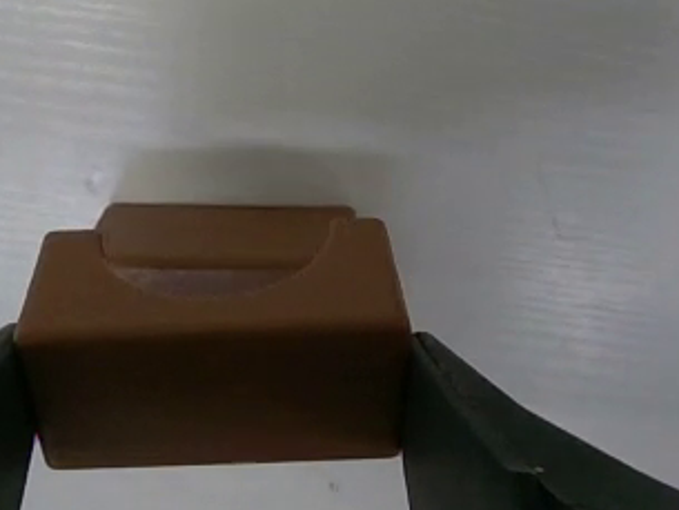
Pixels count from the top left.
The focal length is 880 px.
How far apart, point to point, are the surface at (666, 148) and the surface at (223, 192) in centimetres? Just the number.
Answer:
10.1
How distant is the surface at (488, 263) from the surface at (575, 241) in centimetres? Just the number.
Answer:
2.1
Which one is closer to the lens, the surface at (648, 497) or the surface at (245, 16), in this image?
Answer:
surface at (648, 497)
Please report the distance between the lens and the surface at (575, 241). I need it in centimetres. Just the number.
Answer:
21.3
